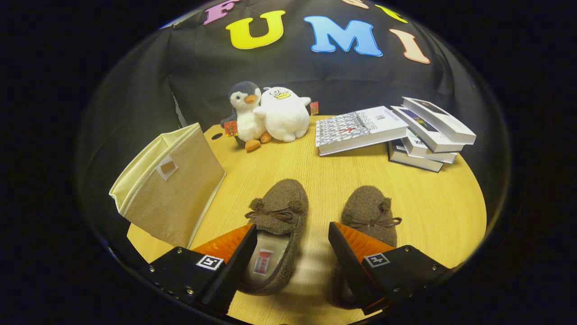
| the beige fabric storage box at [173, 190] observed depth | 20 centimetres. |
| the point at [295, 132] depth (from camera) | 44 centimetres. |
| line length the beige fabric storage box at [173, 190] to the point at [187, 156] | 8 centimetres. |
| shallower of the point at [250, 107] and the point at [207, 87] | The point at [250, 107]. |
| the point at [281, 94] observed depth | 39 centimetres. |
| line length the point at [295, 132] to the point at [207, 87] | 63 centimetres. |
| the point at [400, 211] observed depth | 21 centimetres. |
| point-to-point distance the point at [400, 211]–the point at [414, 207] | 4 centimetres. |
